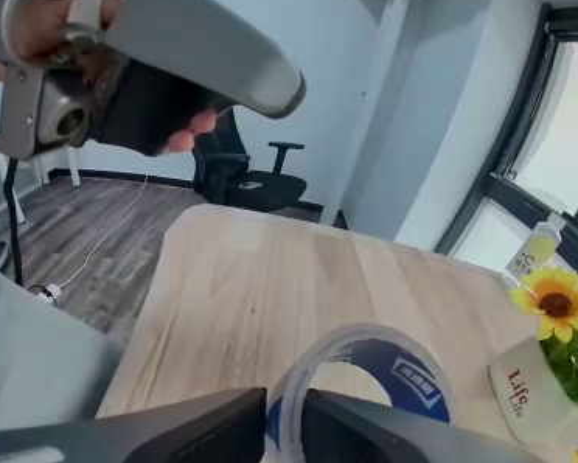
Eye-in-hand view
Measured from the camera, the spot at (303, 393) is 87 mm away.
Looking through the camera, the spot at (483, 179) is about 908 mm away.
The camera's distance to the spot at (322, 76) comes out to 1707 mm.
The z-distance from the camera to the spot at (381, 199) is 1425 mm.
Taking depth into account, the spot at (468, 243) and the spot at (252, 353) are 1220 mm apart.
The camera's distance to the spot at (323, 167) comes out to 2043 mm.
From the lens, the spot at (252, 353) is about 195 mm away.
